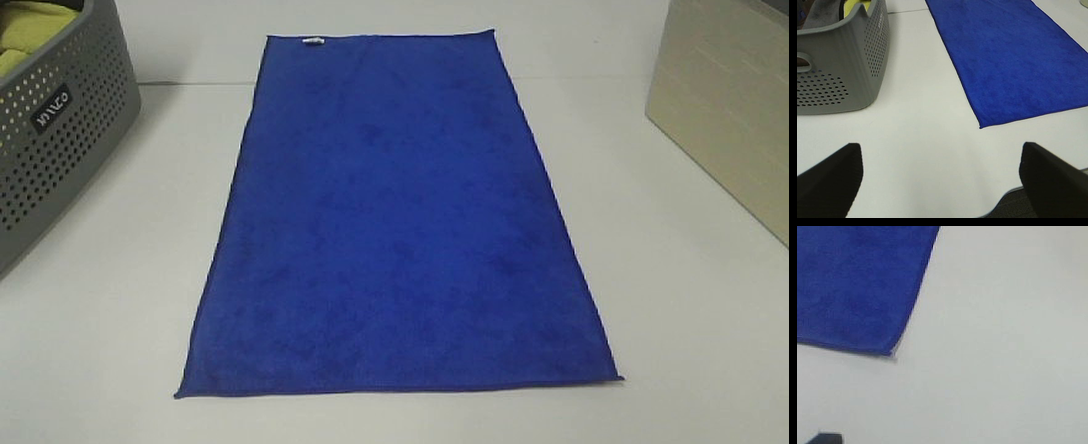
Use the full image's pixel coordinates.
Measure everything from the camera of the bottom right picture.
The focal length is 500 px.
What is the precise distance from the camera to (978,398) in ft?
1.199

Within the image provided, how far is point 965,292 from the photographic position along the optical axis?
424 mm

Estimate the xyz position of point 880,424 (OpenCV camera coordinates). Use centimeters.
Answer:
(-4.4, 6.4, 35.9)

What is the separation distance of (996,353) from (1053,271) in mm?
102

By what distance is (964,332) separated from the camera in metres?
0.401

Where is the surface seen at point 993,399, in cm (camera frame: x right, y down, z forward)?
(3.7, 4.8, 36.5)

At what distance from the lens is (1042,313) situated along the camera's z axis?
408 millimetres

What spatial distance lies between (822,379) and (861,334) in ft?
0.146

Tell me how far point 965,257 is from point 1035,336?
10.4 centimetres

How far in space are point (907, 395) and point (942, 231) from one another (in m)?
0.174

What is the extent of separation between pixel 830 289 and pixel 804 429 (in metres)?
0.120

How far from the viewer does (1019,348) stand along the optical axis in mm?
389

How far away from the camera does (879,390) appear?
37.5cm

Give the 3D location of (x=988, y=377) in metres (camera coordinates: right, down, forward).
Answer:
(0.035, 0.032, 0.376)

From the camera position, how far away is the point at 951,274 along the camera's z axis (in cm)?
43.9

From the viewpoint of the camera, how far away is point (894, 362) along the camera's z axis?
0.387m

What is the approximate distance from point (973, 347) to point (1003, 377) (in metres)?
0.036

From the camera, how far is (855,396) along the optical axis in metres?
0.373
